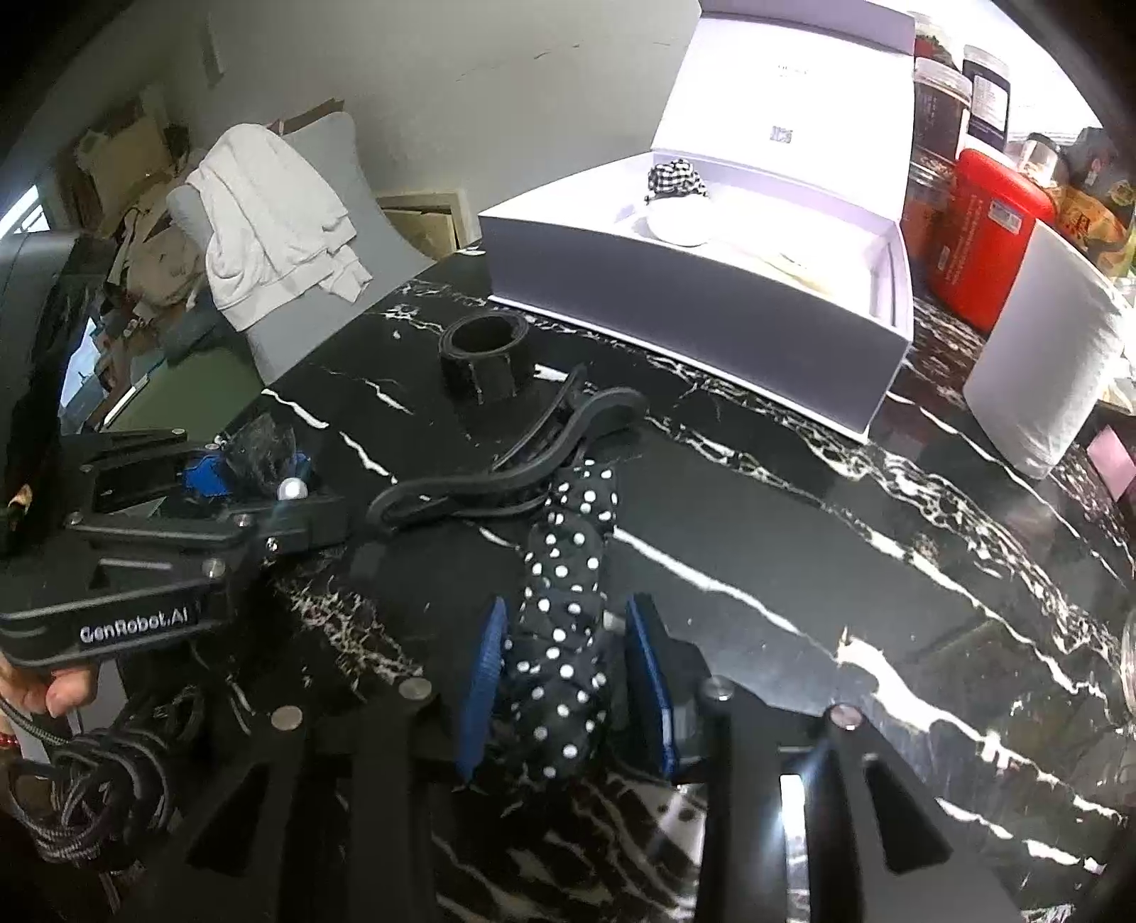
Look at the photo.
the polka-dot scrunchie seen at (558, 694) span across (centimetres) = 2.4
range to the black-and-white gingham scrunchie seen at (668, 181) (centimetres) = 23.7
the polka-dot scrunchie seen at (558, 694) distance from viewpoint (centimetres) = 9.6
